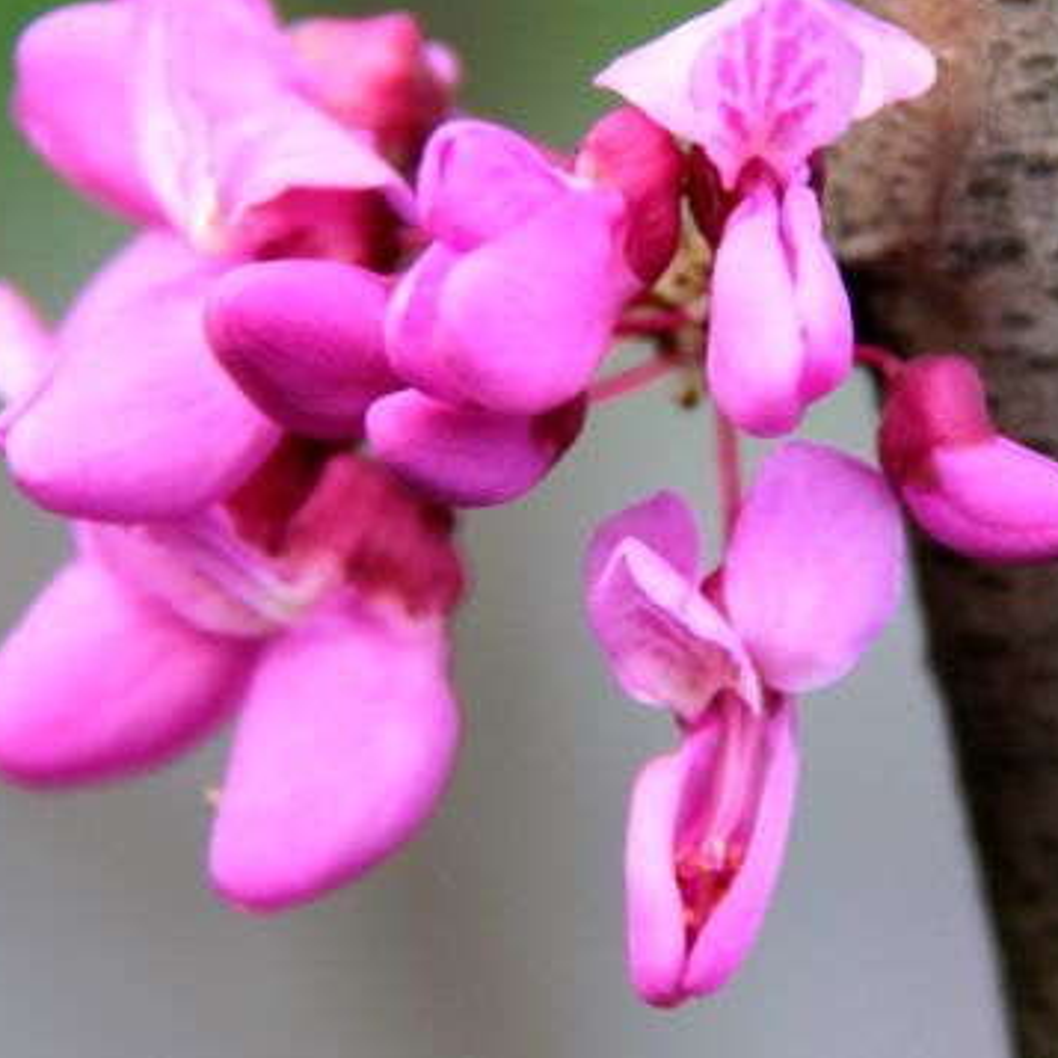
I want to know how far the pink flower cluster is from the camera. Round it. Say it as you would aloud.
fourteen centimetres
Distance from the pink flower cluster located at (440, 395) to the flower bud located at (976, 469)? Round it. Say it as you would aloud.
two centimetres
